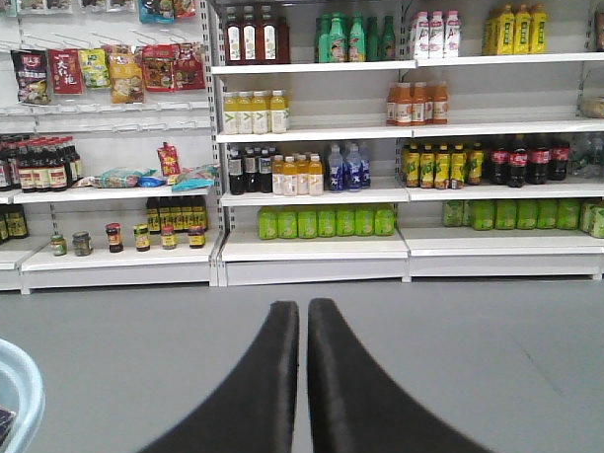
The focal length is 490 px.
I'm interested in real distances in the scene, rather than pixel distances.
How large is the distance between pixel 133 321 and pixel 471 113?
186.9cm

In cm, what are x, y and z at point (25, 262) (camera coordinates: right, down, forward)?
(-131.1, 16.8, 232.9)

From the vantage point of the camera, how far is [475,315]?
6.704ft

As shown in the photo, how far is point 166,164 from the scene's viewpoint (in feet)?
8.140

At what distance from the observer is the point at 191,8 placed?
230.0 centimetres

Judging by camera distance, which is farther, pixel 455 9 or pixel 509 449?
pixel 455 9

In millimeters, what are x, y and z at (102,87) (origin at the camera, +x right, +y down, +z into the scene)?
(-980, -684, 2388)

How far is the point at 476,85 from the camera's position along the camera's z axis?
240.3cm

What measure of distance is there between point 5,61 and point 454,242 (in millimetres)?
2355

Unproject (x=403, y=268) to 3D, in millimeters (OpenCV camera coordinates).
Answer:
(474, 200, 2314)

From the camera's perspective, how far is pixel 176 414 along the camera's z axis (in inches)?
60.28

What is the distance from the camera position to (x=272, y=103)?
2141 millimetres

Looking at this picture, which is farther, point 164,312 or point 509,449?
point 164,312

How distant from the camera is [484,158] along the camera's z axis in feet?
7.866

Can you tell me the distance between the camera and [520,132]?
217.1 cm

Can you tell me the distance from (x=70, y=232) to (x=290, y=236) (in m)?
1.191

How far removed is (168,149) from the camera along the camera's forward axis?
8.094 feet

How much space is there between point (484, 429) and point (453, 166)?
4.041 feet

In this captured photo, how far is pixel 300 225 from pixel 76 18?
146.1 centimetres

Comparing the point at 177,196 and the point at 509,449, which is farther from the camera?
the point at 177,196

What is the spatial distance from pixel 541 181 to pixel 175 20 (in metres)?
1.904
